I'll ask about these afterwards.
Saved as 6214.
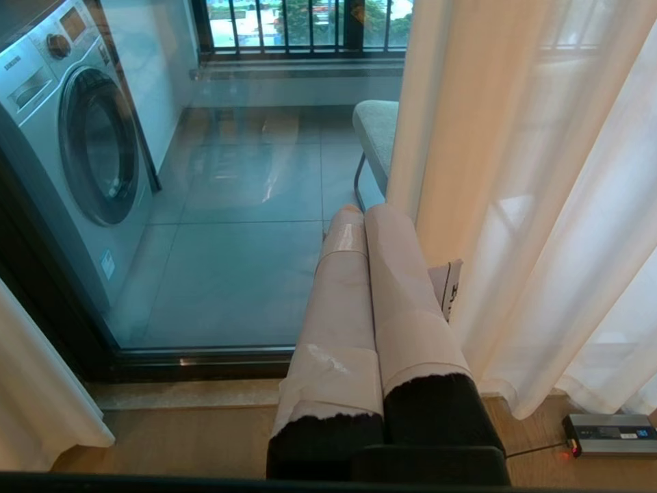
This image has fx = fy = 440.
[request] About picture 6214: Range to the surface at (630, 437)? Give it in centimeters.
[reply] 116.6
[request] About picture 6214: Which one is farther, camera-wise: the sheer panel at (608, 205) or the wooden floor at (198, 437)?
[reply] wooden floor
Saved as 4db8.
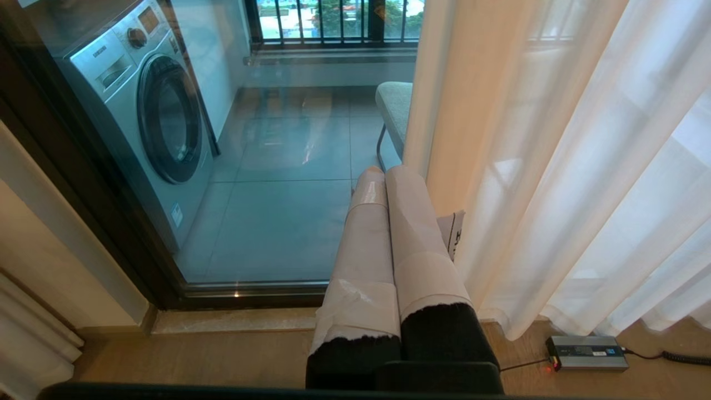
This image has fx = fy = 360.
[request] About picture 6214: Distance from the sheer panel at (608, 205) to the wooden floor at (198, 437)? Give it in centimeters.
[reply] 111.2
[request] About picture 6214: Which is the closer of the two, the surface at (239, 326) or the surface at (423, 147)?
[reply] surface at (423, 147)
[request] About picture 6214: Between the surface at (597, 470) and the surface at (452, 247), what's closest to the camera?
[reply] surface at (452, 247)
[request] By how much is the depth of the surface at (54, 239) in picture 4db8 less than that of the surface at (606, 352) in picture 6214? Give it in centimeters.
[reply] 22.1
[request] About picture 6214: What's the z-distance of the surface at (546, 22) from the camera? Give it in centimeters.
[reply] 49.9
